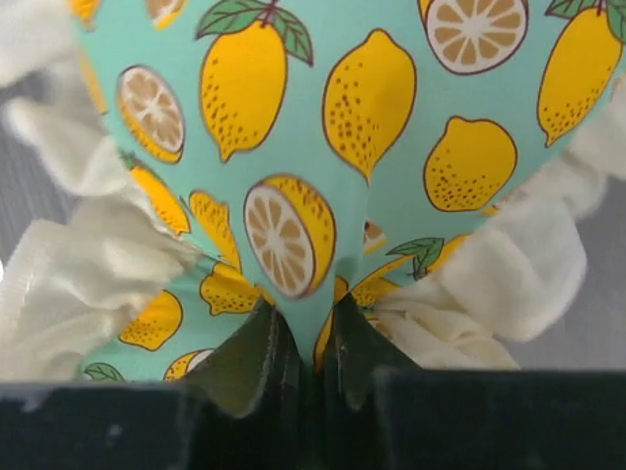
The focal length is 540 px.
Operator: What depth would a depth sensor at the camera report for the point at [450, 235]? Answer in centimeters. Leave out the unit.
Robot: 11.3
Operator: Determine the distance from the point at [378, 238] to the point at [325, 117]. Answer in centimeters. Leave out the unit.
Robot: 2.9
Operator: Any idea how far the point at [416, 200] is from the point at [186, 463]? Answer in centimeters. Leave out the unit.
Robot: 8.1
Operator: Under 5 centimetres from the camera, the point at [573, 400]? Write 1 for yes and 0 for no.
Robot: 1
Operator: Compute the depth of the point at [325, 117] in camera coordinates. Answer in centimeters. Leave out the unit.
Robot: 9.2
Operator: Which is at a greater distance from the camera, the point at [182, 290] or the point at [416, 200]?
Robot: point at [182, 290]
